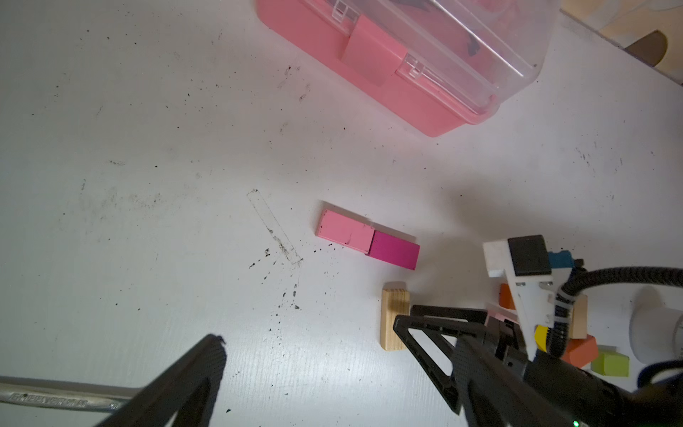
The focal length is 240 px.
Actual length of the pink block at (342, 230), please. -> 2.4 inches
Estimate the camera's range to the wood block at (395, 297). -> 10.5 inches
